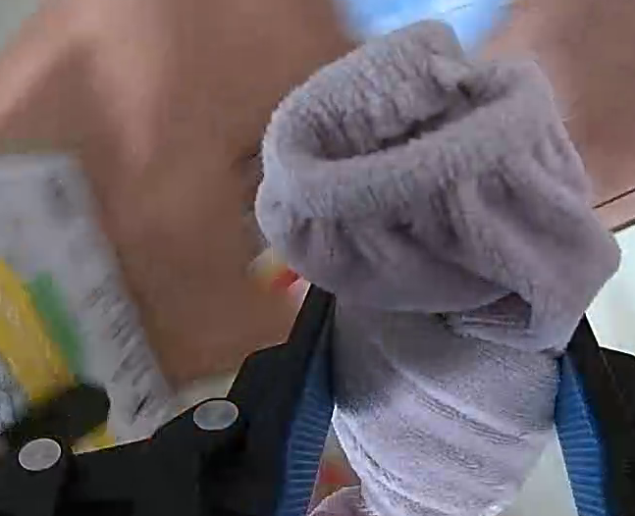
> Estimate the real-world distance between the rolled lilac fuzzy sock at x=434, y=245 and the spot at pixel x=132, y=306.
Straight line: 0.254 meters.
> Estimate the real-world distance between the spot at pixel x=126, y=416 and the spot at pixel x=550, y=216.
Straight line: 0.252 meters.
> Estimate the real-world distance between the spot at pixel x=367, y=298 and the spot at pixel x=133, y=189.
Straight line: 0.224 meters.
> Estimate the real-world distance between the spot at pixel x=283, y=198 and the spot at pixel x=47, y=175.
Straight line: 0.253 meters.
> is the spot at pixel x=133, y=189 nearer to camera compared to the spot at pixel x=550, y=216
Yes or no?
no
